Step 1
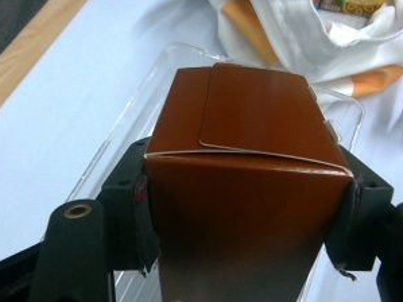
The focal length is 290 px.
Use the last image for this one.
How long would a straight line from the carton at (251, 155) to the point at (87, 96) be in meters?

Roughly 0.285 m

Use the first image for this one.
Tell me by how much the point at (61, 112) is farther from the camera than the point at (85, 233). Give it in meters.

Roughly 0.250 m

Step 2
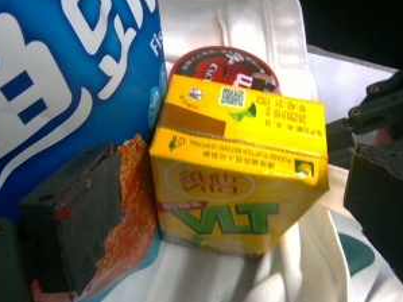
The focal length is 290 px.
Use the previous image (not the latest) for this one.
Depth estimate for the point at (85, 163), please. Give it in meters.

Roughly 0.288 m

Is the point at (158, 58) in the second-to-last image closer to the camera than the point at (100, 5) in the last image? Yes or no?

No

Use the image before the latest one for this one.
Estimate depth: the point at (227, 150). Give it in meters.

Roughly 0.078 m

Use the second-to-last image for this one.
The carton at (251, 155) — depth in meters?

Roughly 0.078 m

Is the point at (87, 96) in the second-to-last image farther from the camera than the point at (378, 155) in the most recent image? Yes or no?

Yes

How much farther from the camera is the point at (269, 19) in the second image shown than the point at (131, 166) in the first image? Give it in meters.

0.142 m

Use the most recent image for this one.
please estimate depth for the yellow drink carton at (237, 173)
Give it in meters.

Roughly 0.102 m

